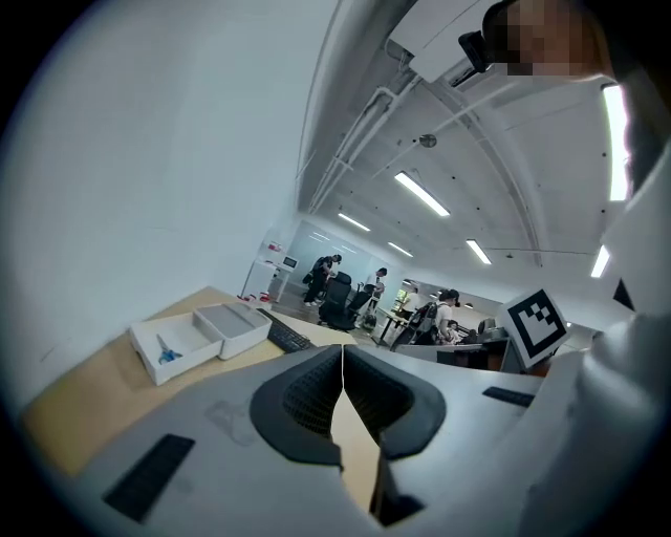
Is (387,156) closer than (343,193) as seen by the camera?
Yes

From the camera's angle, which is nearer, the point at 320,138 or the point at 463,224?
the point at 320,138

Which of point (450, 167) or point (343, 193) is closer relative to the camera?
point (450, 167)

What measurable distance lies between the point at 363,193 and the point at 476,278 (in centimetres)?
439.1

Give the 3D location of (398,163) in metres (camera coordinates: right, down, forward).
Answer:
(1.210, -2.107, 2.700)

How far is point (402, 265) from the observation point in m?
5.653

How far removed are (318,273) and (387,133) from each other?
341.0 cm

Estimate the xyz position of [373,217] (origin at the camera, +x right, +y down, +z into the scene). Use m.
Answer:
(1.274, -1.830, 5.437)

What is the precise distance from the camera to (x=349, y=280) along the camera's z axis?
272.3cm

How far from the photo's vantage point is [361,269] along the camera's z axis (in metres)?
5.557

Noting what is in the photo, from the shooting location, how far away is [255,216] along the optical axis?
3.855 feet

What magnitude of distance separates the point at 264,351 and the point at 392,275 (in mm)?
5570

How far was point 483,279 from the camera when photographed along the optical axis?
380.0cm

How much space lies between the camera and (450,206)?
10.309ft

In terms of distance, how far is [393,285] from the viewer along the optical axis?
18.421 feet

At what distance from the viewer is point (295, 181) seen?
2135 millimetres

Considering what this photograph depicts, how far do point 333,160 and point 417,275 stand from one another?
4922 millimetres

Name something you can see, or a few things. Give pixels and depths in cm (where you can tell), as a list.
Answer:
- scissors [166, 352]
- box [233, 327]: 45.0 cm
